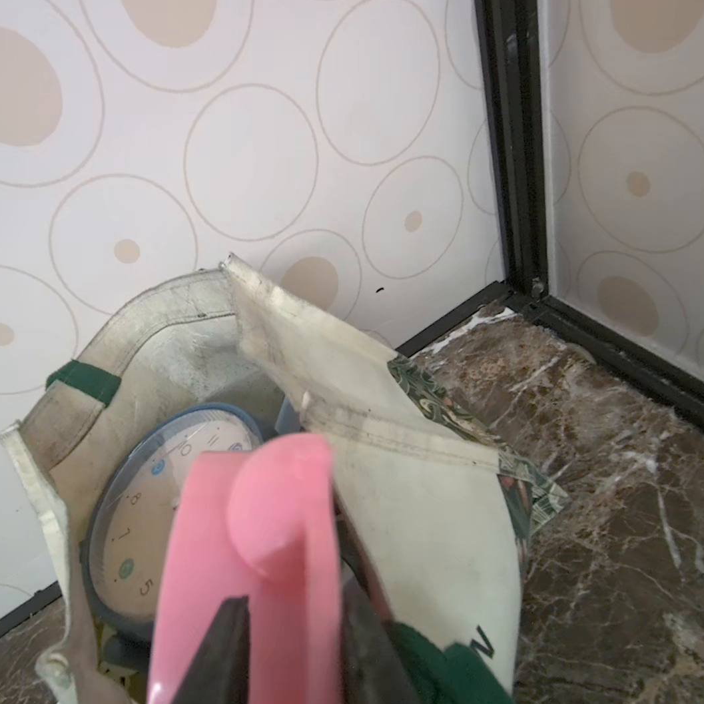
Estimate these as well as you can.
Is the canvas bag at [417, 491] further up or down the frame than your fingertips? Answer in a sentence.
In the frame, the canvas bag at [417, 491] appears further up.
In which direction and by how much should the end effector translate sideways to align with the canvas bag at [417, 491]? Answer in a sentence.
The lateral move that lines the hand up with the canvas bag at [417, 491] is 54 millimetres to the right.
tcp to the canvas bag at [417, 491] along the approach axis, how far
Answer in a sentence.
Along where the gripper points, the separation between its tips and the canvas bag at [417, 491] is 91 millimetres.
